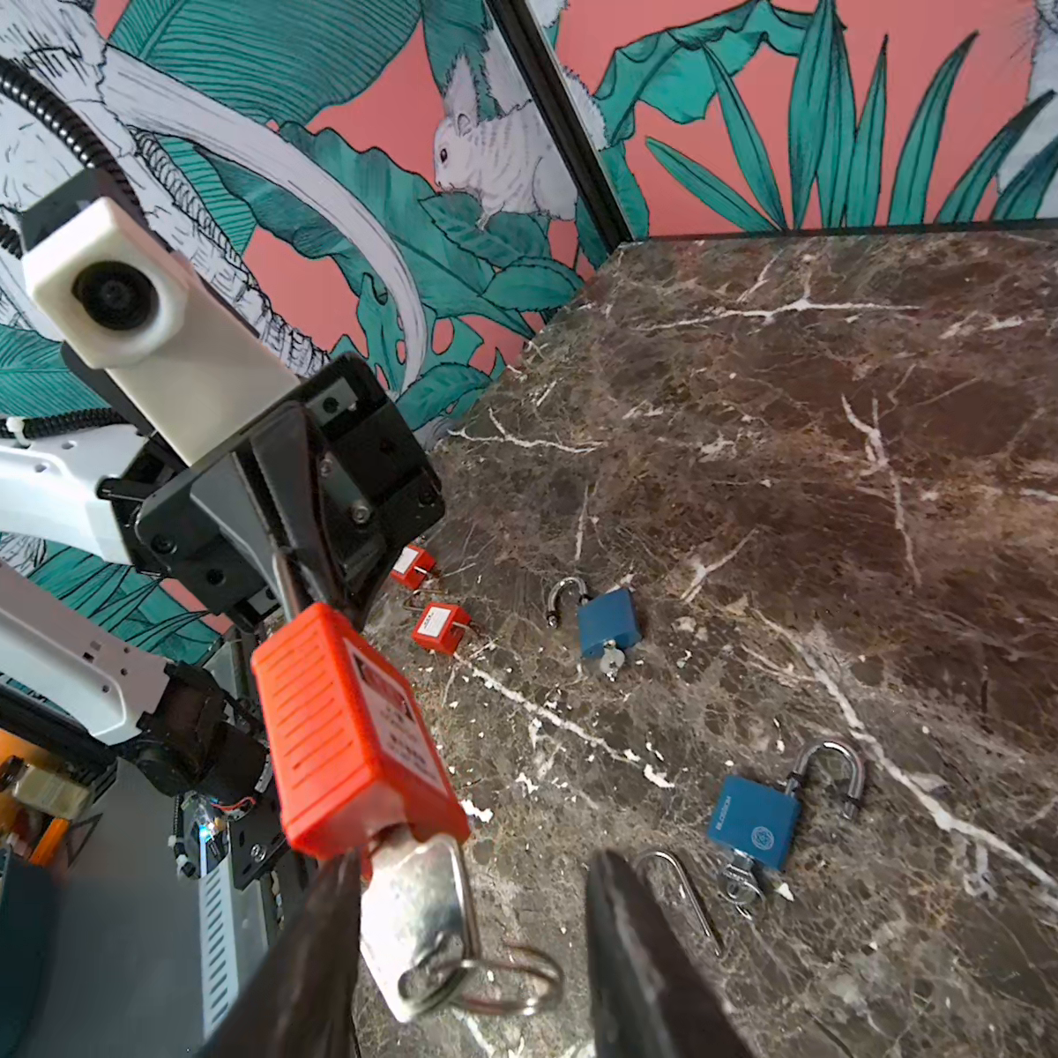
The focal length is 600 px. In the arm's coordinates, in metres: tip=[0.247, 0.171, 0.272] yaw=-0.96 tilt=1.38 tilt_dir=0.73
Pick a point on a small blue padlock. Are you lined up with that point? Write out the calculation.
Small blue padlock: at (753, 821)
Going straight down, the gripper lands: below the picture
Error right in the picture ~ 0.017 m
Error up in the picture ~ 0.109 m
Picture right, in the arm's axes = (cos(yaw), sin(yaw)) = (cos(-0.96), sin(-0.96)) = (0.574, -0.819)
Picture up, in the arm's axes = (-sin(yaw), cos(yaw)) = (0.819, 0.574)
Move = error right * picture right + error up * picture up = 0.017 * (0.574, -0.819) + 0.109 * (0.819, 0.574) = (0.099, 0.049) m
Goal = tip + move = (0.247, 0.171) + (0.099, 0.049) = (0.346, 0.220) m
Distance to move = sqrt(0.099**2 + 0.049**2) = 0.110 m
Lined up (within 0.02 m)? 0.110 >= 0.02, so no
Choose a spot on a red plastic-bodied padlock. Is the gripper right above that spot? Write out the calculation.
Red plastic-bodied padlock: at (360, 769)
Going straight down, the gripper lands: below the picture
Error right in the picture ~ -0.012 m
Error up in the picture ~ 0.017 m
Picture right, in the arm's axes = (cos(yaw), sin(yaw)) = (cos(-0.96), sin(-0.96)) = (0.574, -0.819)
Picture up, in the arm's axes = (-sin(yaw), cos(yaw)) = (0.819, 0.574)
Move = error right * picture right + error up * picture up = -0.012 * (0.574, -0.819) + 0.017 * (0.819, 0.574) = (0.007, 0.020) m
Goal = tip + move = (0.247, 0.171) + (0.007, 0.020) = (0.254, 0.191) m
Distance to move = sqrt(0.007**2 + 0.020**2) = 0.021 m
Lined up (within 0.02 m)? 0.021 >= 0.02, so no
